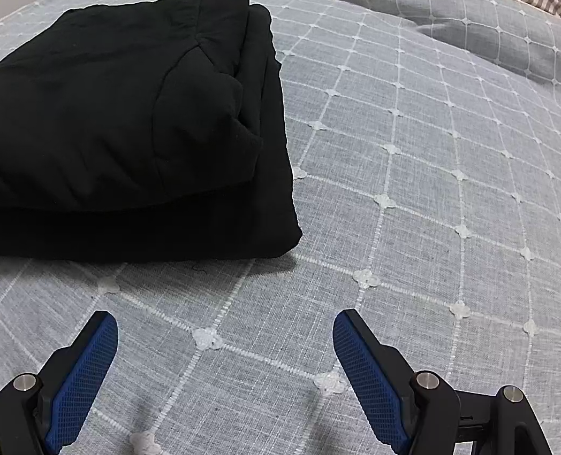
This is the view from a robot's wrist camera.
1. Tell me how far into the scene the surface at (430, 168) sits, measured from the camera. Measure in centimetres. Digits only.
26.1
2. How far from the camera would you say the surface at (106, 328) is? Measure in centimetres. Digits only.
9.5
3. Checking: how far is the surface at (347, 246) from my camera right now? Measure in centimetres. Digits only.
20.4
4. distance from camera to the surface at (320, 410)? Measure in centimetres. Digits only.
14.4
5. Compute the norm of the vector from the surface at (320, 410) to the surface at (259, 274). Measure in centimetres. Digits only.
8.4
6. Estimate how far from the lens the surface at (259, 274) is. Measure in centimetres. Digits only.
18.8
7. Tell me if the surface at (128, 100) is beyond 8 centimeters from the camera. Yes or no?
Yes
8. Tell me the distance between the camera and the surface at (41, 109). Measure in centimetres. Digits only.
14.3
